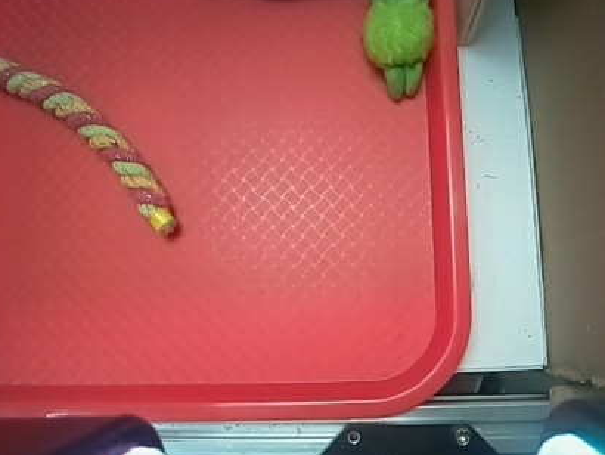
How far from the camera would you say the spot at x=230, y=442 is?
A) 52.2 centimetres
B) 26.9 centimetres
B) 26.9 centimetres
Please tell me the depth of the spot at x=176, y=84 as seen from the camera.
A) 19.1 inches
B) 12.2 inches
B) 12.2 inches
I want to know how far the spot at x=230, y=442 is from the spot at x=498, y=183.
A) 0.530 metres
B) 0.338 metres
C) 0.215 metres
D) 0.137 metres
C) 0.215 metres
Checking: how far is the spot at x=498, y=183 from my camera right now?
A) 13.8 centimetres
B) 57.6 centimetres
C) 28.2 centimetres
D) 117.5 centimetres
C) 28.2 centimetres
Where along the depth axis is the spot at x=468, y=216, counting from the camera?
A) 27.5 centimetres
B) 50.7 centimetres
A) 27.5 centimetres
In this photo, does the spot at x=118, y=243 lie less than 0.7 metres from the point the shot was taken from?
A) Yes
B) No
A) Yes
